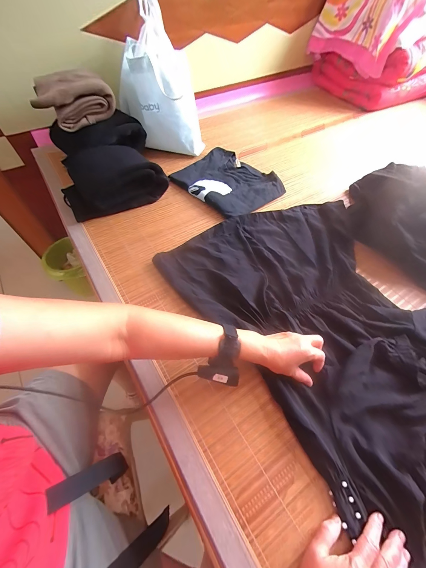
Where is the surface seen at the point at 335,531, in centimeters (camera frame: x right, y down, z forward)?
(16.7, 33.7, 32.1)

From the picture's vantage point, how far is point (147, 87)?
71.1 cm

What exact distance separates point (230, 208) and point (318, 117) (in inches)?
31.37

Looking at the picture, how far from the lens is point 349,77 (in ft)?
3.944

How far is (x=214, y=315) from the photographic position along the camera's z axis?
491 millimetres

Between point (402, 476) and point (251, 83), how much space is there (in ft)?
4.812

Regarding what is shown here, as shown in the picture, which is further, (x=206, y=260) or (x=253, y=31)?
(x=253, y=31)

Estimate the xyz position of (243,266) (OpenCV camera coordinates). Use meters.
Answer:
(0.075, -0.044, 0.579)

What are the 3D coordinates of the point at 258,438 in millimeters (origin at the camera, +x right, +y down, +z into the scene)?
(76, 259, 394)

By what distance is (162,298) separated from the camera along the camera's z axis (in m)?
0.541

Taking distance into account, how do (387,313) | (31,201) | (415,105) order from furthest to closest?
(415,105)
(31,201)
(387,313)

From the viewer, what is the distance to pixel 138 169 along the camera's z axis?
62.5 centimetres

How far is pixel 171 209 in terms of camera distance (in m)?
0.715

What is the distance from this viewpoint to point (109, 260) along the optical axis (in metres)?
0.598

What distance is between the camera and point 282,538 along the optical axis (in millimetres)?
331

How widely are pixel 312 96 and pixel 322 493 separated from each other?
1.490m

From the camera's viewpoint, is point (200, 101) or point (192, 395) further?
point (200, 101)

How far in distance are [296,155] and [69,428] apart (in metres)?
1.095

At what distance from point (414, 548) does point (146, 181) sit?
85.6 centimetres

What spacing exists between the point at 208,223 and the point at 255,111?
75.8 cm

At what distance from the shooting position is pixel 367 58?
1.053m

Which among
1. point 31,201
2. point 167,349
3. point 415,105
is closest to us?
point 167,349

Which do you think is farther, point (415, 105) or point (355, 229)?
point (415, 105)
